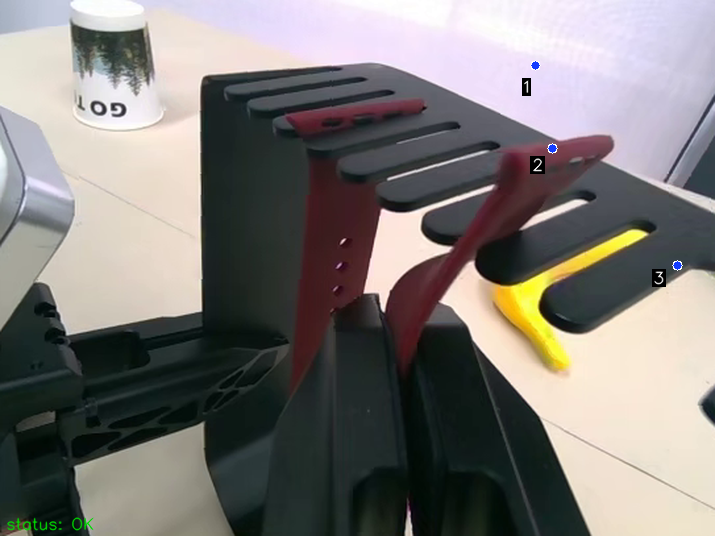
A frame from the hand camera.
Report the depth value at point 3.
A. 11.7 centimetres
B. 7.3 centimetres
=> B
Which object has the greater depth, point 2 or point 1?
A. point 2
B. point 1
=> B
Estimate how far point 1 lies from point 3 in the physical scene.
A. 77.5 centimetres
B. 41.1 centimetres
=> A
